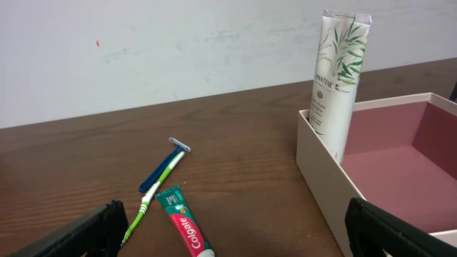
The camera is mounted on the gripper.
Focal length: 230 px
The lateral offset of the toothpaste tube at pixel column 170, row 198 from the gripper fingertips is 8.1 cm left.
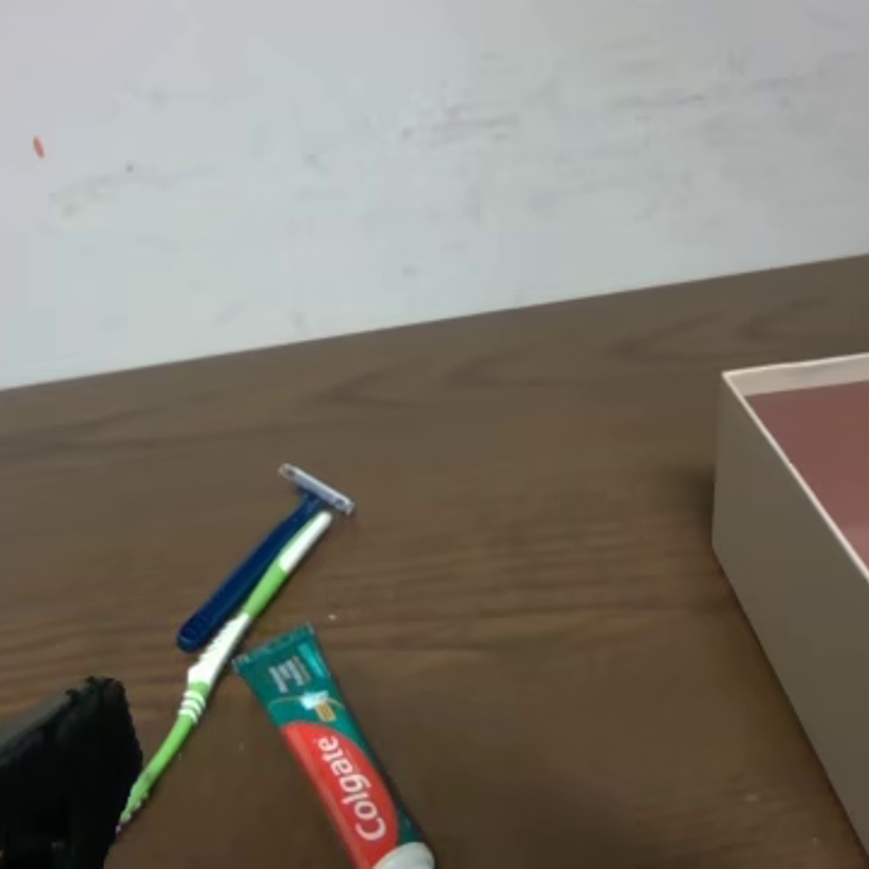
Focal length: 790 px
The lateral offset of the toothpaste tube at pixel column 283, row 672 from the gripper fingertips is 8.1 cm left.
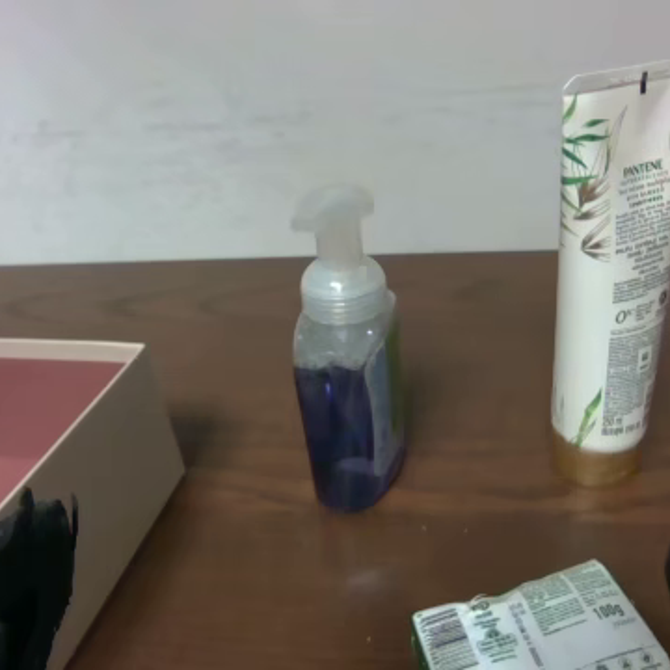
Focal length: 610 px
The lateral offset of the bottle at pixel column 347, row 328 from the gripper fingertips is 1.1 cm left.
